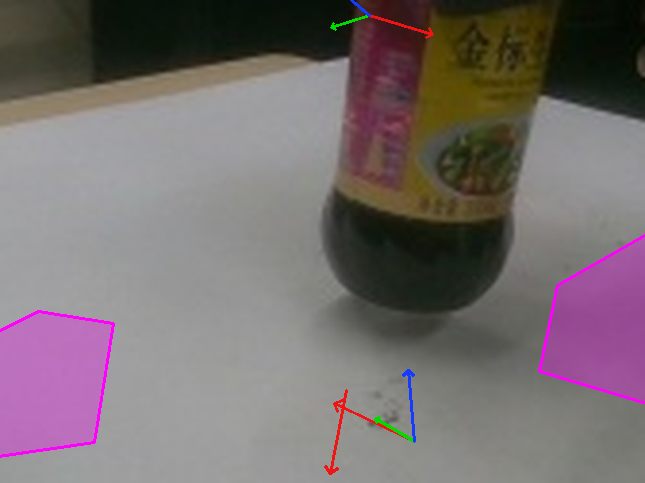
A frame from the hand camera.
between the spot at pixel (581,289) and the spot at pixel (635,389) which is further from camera The spot at pixel (581,289)
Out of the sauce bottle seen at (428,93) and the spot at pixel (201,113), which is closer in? The sauce bottle seen at (428,93)
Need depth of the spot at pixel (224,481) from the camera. 22.6 cm
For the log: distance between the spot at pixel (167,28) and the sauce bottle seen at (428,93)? 141.4 cm
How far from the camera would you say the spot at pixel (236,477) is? 22.8 cm
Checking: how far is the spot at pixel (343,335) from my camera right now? 30.6 cm
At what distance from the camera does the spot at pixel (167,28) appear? 158.8 cm
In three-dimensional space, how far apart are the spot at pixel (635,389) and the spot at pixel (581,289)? 7.5 cm
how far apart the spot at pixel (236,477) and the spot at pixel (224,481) 0.4 cm
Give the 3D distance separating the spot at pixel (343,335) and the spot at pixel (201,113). 26.7 cm
